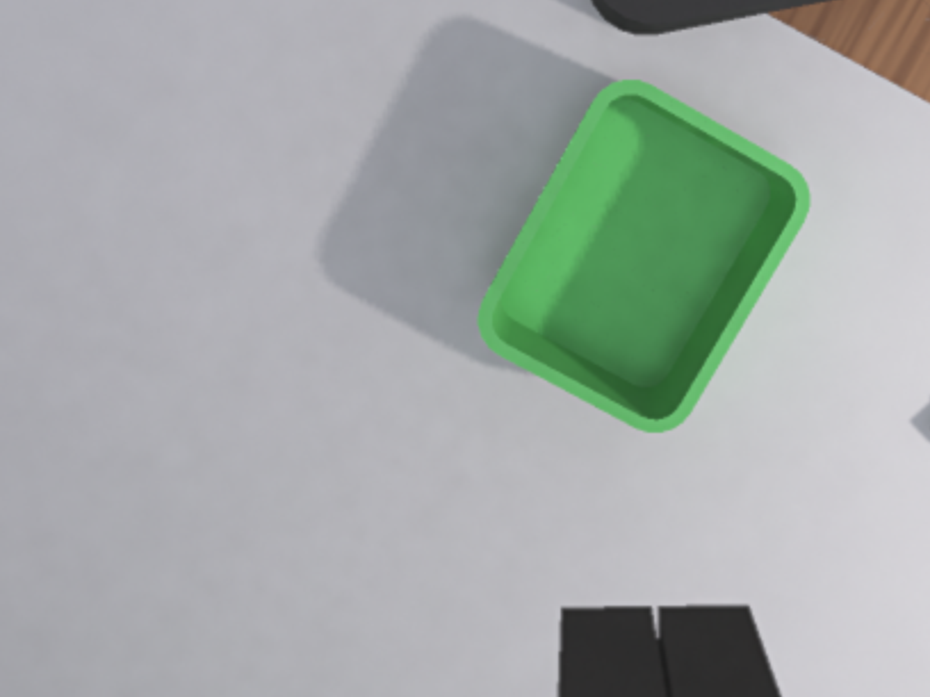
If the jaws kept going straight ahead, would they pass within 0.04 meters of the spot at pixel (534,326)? Yes
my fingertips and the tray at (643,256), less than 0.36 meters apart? Yes
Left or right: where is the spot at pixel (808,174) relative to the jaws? right
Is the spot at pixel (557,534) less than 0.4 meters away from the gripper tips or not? Yes
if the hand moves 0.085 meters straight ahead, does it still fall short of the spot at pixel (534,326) Yes
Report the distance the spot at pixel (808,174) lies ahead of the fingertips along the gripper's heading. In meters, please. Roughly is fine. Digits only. 0.19
